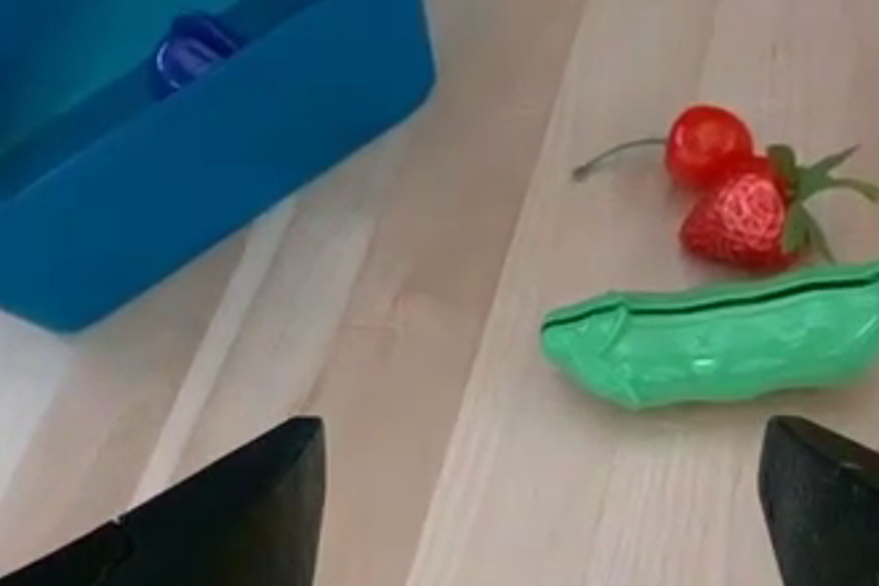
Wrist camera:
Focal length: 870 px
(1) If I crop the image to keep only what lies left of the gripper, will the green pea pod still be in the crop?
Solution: no
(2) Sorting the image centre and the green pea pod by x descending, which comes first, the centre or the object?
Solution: the object
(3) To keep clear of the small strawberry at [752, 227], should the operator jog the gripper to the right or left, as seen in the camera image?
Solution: left
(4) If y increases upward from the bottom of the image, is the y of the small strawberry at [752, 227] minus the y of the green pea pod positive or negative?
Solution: positive
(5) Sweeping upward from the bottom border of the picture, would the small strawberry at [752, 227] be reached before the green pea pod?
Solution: no
